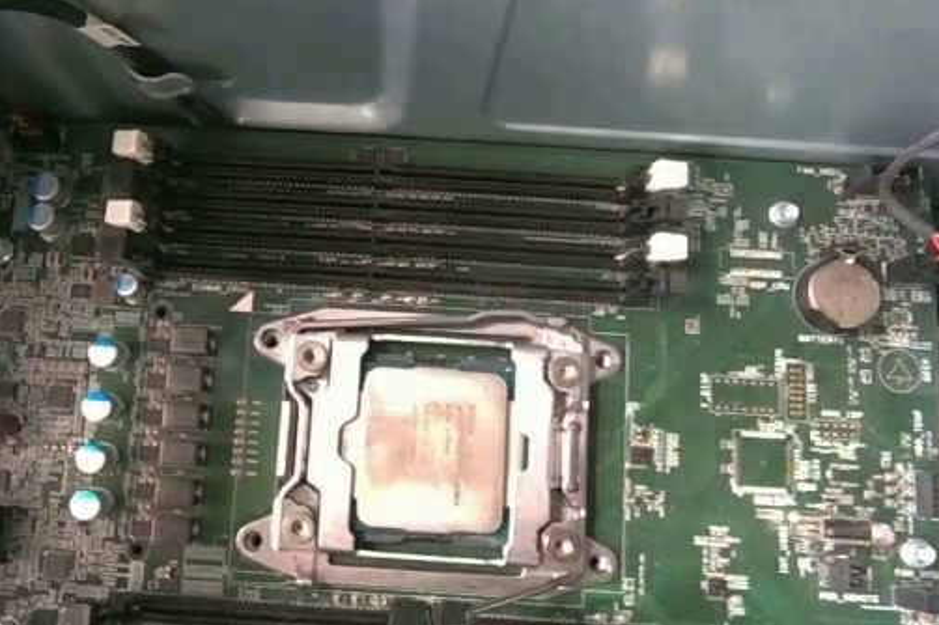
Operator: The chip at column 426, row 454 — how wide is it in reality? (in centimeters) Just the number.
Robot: 4.2
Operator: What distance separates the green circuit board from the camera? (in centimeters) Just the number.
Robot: 20.6
